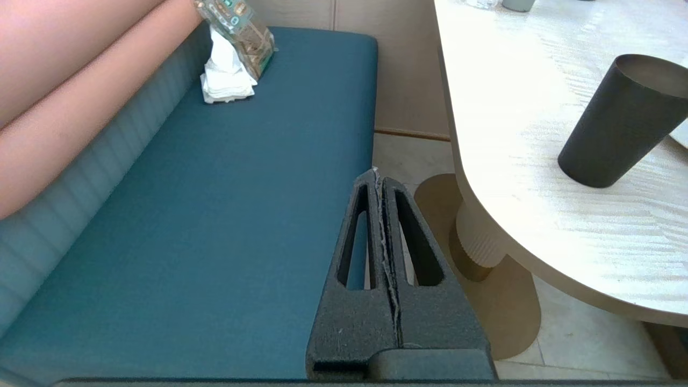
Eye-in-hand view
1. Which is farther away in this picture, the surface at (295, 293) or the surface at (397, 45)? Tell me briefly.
The surface at (397, 45).
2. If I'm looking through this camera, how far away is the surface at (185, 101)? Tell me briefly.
Roughly 38.1 inches from the viewpoint.
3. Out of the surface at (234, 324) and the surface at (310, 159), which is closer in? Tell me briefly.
the surface at (234, 324)
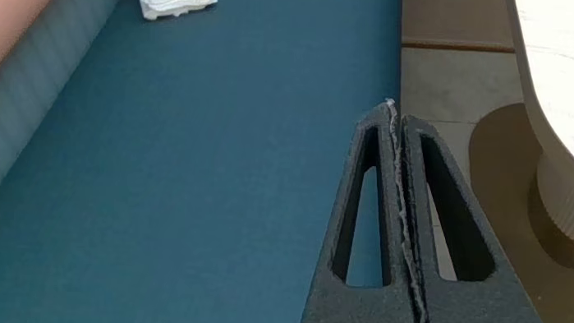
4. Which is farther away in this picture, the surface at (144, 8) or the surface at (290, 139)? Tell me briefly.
The surface at (144, 8).
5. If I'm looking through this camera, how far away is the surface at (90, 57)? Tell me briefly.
Roughly 37.3 inches from the viewpoint.
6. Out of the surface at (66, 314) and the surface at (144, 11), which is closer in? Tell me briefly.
the surface at (66, 314)
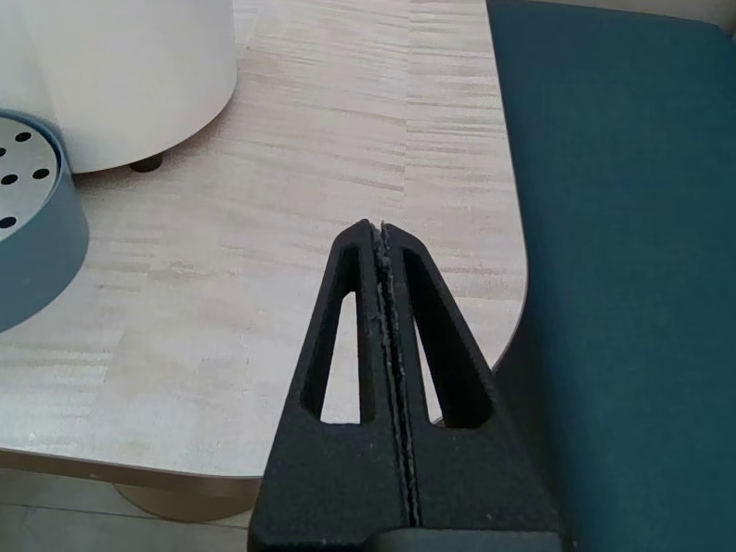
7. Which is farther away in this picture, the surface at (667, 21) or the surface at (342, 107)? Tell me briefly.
The surface at (667, 21).
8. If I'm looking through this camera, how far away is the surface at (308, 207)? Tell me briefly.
Roughly 13.1 inches from the viewpoint.
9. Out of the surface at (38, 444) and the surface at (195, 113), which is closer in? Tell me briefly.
the surface at (38, 444)
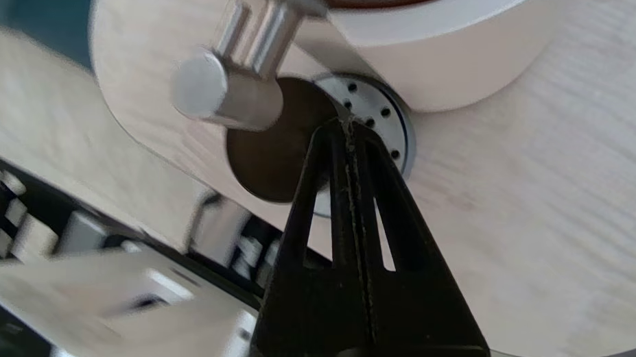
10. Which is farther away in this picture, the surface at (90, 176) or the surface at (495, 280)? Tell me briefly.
The surface at (90, 176).
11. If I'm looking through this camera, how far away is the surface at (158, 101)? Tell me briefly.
Roughly 18.1 inches from the viewpoint.
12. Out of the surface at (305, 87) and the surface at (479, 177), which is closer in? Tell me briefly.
the surface at (305, 87)
